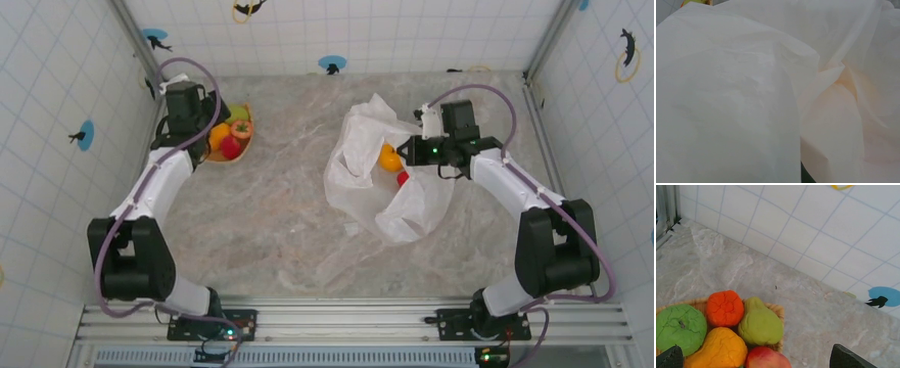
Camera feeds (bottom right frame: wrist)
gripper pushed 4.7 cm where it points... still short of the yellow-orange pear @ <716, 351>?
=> yes
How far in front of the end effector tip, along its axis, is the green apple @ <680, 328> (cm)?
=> 11.1 cm in the pointing direction.
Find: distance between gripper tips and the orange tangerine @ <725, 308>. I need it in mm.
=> Estimated at 187 mm.
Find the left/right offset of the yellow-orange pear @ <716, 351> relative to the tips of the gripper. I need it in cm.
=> About 5.1 cm left, I think.
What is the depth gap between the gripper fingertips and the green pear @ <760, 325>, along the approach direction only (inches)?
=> 5.4 in along the approach axis.
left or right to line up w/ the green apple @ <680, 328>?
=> Left, no doubt.
